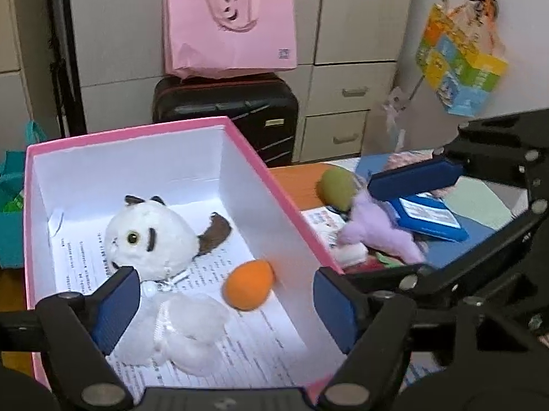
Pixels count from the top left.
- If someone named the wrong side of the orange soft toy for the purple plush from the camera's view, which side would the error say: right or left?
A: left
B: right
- A
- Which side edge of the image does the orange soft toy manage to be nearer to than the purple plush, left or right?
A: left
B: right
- A
